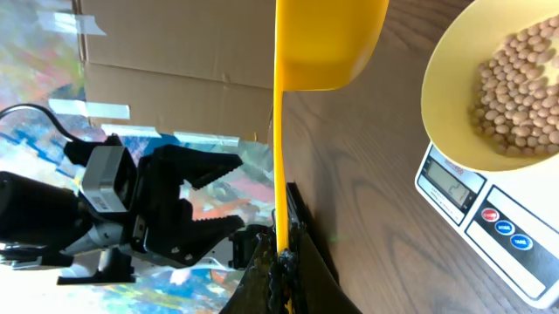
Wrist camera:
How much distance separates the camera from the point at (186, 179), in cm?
Somewhere near 31.0 cm.
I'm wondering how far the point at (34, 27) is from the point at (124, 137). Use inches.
Best guess: 15.0 in.
